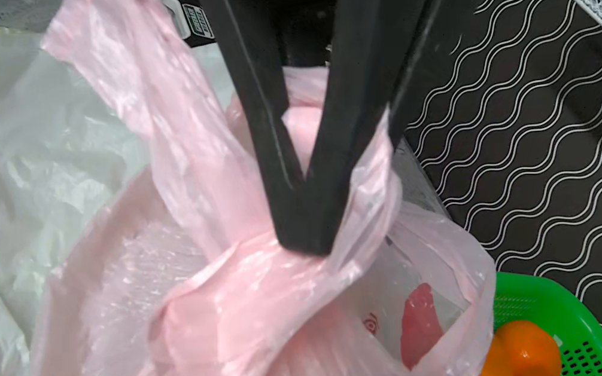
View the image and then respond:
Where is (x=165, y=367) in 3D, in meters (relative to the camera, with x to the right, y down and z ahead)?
(-0.030, 0.038, 0.093)

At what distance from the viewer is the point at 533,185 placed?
0.538m

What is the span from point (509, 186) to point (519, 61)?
17.2 centimetres

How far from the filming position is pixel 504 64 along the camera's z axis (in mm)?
583

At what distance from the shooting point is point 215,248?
0.111 meters

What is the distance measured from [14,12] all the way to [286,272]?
1.729 ft

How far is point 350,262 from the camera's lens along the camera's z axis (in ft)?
0.306

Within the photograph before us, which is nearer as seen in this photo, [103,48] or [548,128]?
[103,48]

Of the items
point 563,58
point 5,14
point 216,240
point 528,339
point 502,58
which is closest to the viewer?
point 216,240

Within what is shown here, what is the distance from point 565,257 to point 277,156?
1.786 ft

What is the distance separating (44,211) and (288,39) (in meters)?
0.281

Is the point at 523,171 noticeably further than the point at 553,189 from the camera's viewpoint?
Yes

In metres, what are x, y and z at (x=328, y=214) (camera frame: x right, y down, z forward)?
(0.007, 0.006, 0.091)

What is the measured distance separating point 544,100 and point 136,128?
0.573 meters

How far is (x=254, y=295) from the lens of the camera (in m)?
0.100

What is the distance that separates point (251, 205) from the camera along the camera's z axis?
0.107 metres

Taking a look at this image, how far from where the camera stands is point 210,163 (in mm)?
109

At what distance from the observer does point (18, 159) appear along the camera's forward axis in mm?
332

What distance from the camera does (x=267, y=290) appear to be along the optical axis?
9.9cm

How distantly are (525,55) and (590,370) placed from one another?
1.314ft

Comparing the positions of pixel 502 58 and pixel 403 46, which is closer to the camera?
pixel 403 46

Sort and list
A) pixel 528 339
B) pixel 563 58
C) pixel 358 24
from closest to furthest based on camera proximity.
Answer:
pixel 358 24 → pixel 528 339 → pixel 563 58

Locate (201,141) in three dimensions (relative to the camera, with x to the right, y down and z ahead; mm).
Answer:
(-25, -11, 110)
